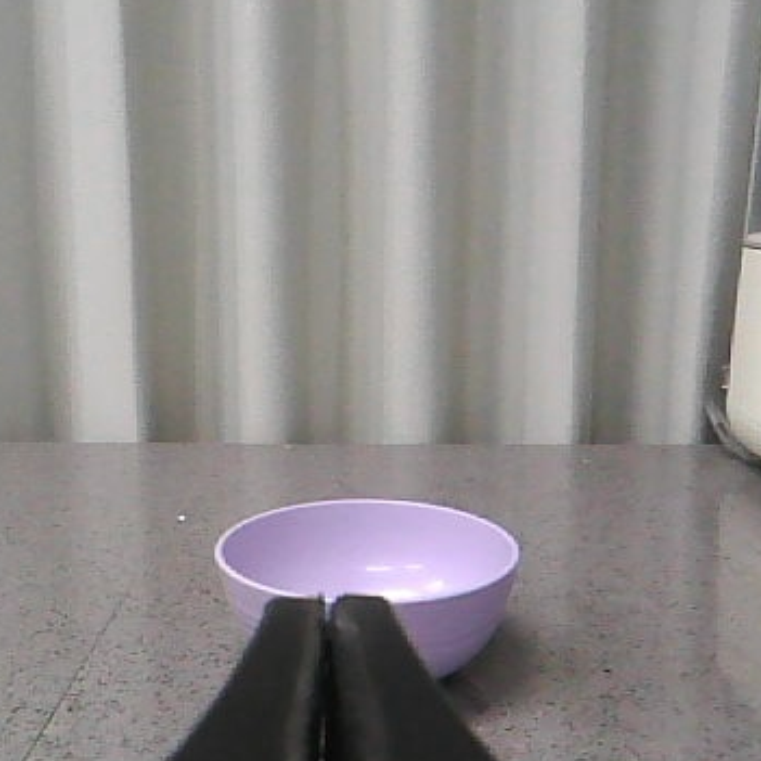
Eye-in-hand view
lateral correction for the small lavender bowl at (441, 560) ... Right
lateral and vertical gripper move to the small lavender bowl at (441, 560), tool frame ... Right 5.5 cm / down 18.6 cm
